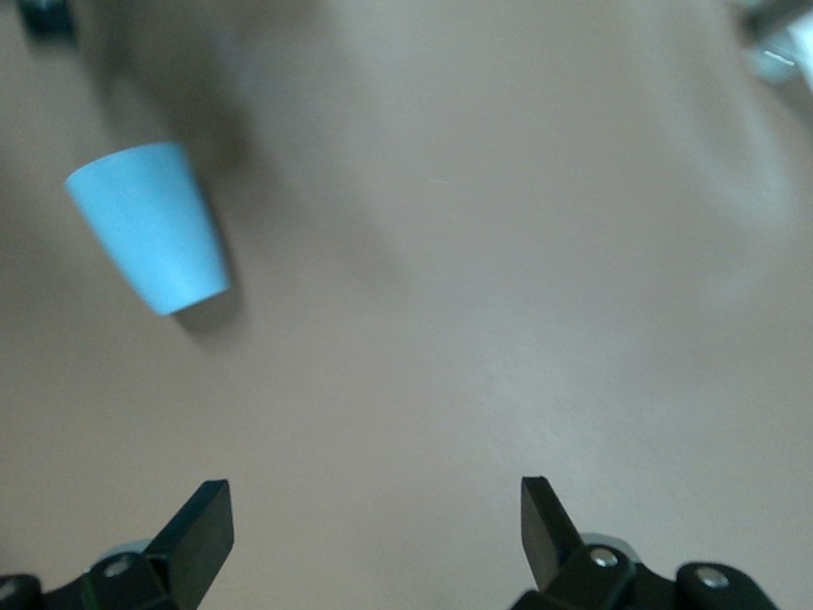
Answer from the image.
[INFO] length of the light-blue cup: 107 millimetres
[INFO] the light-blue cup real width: 73 millimetres
